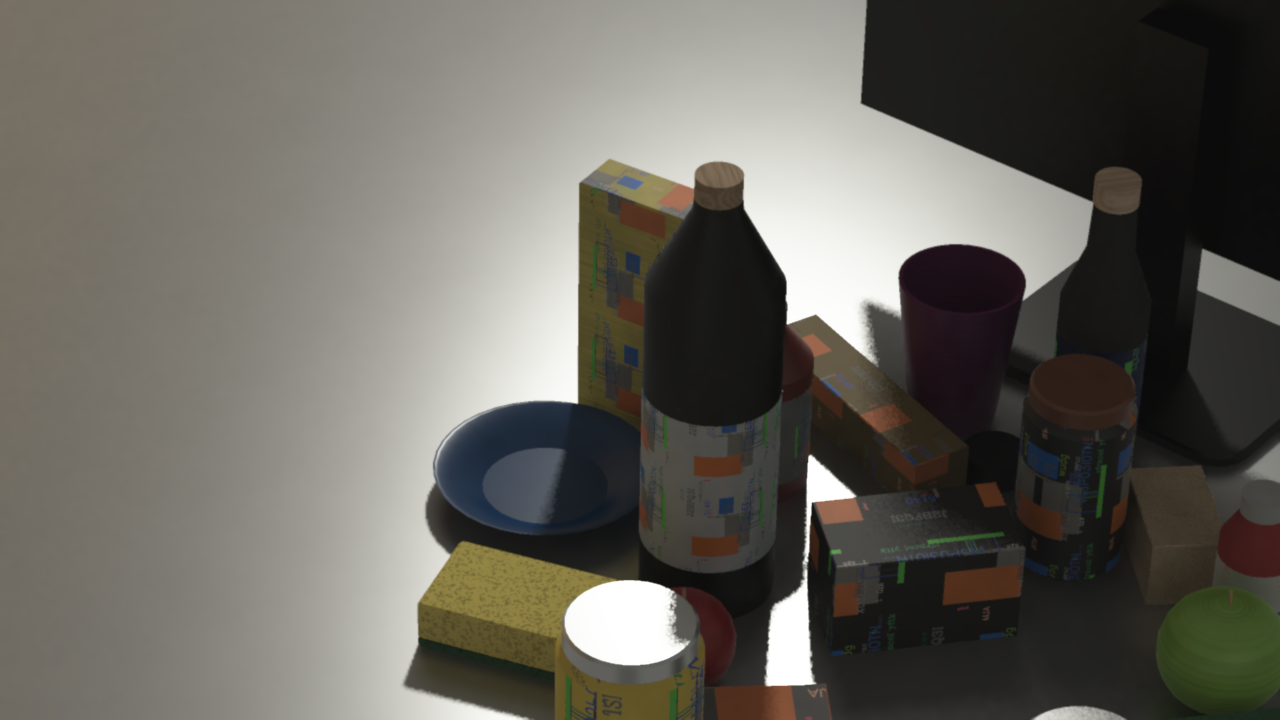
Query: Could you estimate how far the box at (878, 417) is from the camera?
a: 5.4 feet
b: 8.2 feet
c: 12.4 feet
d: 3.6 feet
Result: b
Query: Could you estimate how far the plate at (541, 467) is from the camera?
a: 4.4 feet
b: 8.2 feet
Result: b
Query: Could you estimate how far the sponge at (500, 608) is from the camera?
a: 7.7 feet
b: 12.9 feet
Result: a
